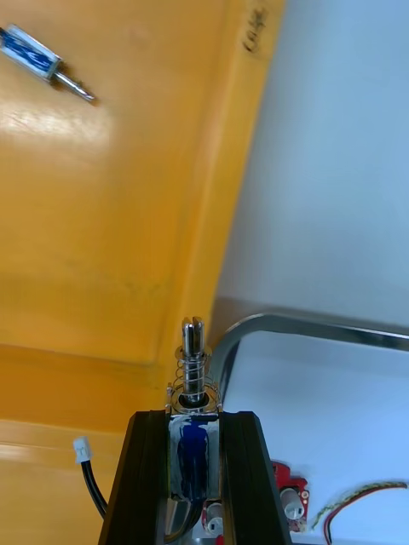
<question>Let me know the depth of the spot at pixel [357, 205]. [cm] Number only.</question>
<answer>23.0</answer>
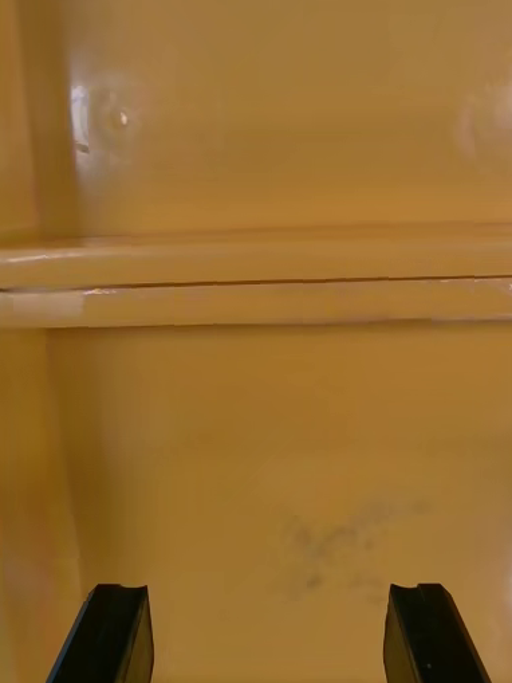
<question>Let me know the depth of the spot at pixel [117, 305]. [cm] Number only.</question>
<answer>21.0</answer>
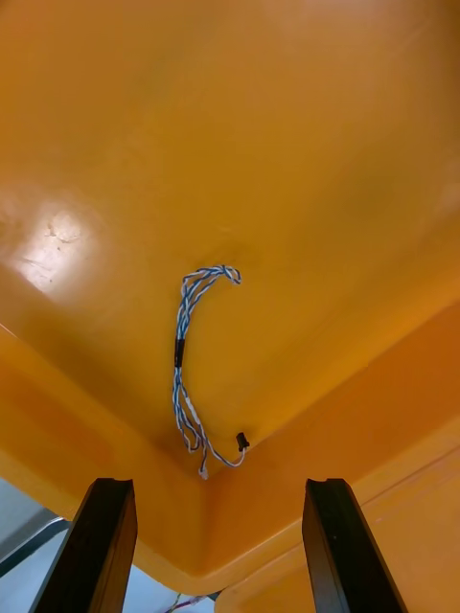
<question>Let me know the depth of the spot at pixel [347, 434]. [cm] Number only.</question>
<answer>21.4</answer>
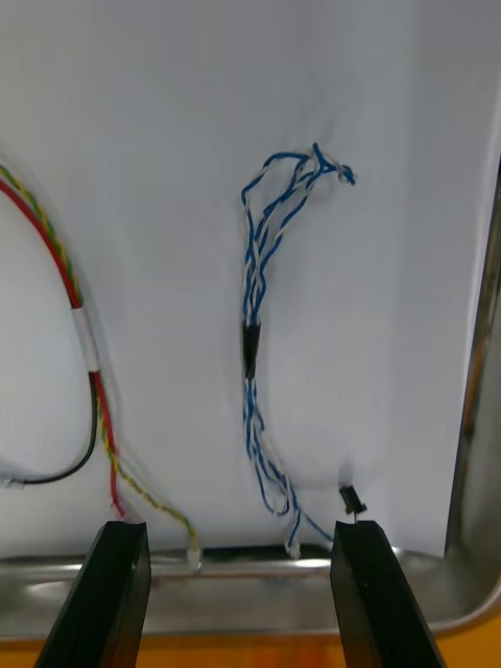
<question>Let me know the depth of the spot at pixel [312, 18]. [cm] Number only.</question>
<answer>10.3</answer>
